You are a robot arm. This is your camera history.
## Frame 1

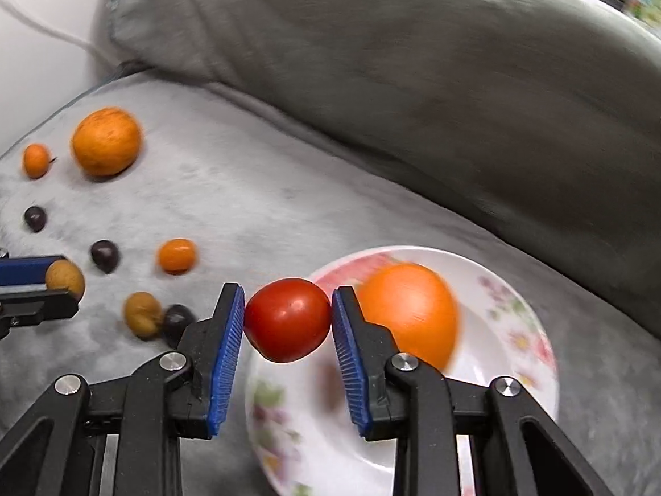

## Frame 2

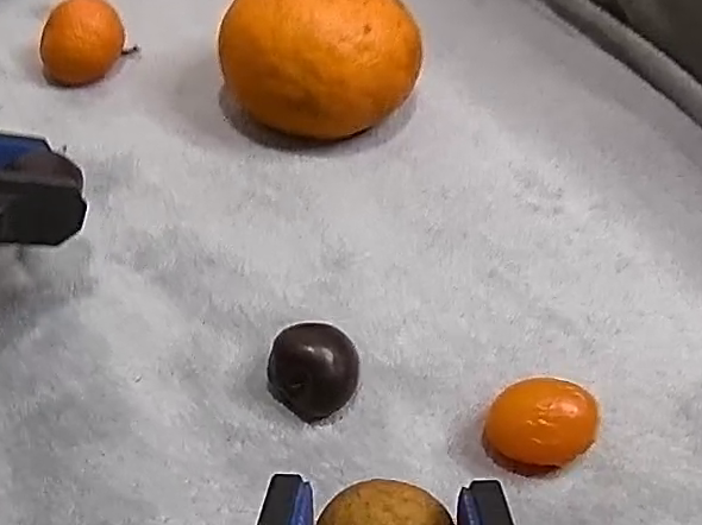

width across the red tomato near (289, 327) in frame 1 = 0.033 m
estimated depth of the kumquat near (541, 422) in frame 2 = 0.178 m
